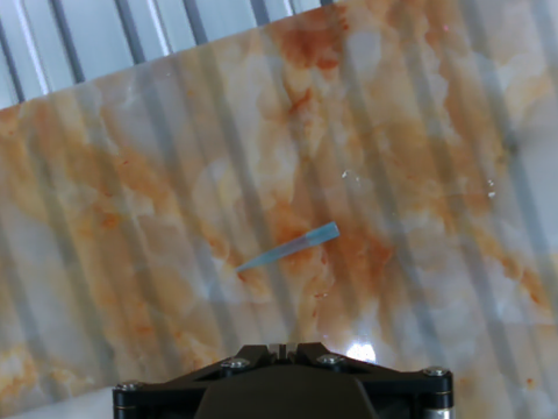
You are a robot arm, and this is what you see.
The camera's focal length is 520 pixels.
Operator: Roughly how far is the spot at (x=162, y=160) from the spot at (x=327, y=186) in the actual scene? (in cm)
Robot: 10.5
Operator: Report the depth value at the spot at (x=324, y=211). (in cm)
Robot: 32.9
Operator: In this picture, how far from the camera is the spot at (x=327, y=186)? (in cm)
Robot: 32.8
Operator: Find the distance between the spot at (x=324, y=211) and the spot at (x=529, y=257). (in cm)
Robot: 12.9
